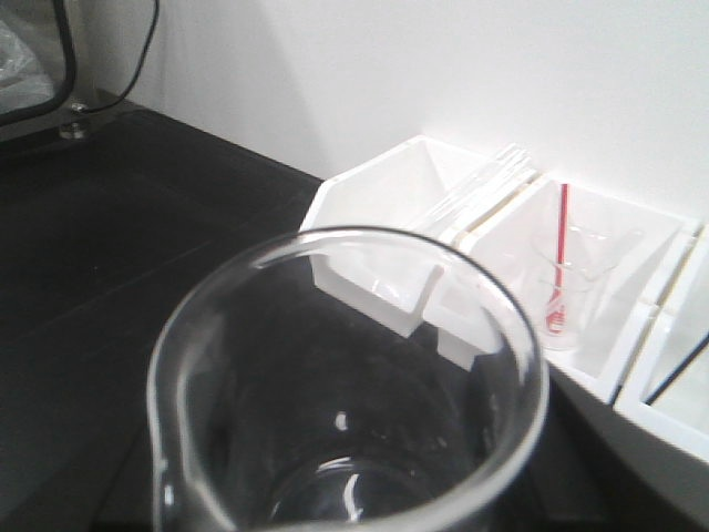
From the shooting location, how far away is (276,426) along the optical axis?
0.119 m

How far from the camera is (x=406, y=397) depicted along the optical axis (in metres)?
0.126

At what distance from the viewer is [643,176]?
1.806 ft

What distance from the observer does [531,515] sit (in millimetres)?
80

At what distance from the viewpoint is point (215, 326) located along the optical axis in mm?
107

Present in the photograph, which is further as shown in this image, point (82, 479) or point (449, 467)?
point (449, 467)

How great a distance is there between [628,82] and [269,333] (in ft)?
1.718

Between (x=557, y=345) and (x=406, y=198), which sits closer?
(x=557, y=345)

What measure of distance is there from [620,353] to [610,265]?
0.190m

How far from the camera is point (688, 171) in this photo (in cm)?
52.5

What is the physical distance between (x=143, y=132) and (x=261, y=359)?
912 millimetres

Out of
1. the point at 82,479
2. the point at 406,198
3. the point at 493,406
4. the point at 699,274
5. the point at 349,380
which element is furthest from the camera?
the point at 406,198

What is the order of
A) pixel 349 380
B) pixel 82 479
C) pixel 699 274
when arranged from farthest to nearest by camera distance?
pixel 699 274, pixel 349 380, pixel 82 479

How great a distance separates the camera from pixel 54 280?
59.0cm

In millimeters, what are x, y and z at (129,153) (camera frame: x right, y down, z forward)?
(-354, -149, 866)

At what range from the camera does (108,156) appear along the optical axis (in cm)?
85.2

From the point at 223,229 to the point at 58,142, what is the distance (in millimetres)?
396

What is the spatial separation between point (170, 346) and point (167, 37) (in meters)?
0.928

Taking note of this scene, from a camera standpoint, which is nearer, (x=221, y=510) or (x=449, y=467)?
(x=221, y=510)

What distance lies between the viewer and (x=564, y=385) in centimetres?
9.9

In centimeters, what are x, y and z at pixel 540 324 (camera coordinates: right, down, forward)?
(18.9, 7.7, 56.0)

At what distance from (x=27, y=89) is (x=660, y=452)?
0.962 meters

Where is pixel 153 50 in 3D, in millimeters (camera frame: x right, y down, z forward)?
(-343, -339, 945)
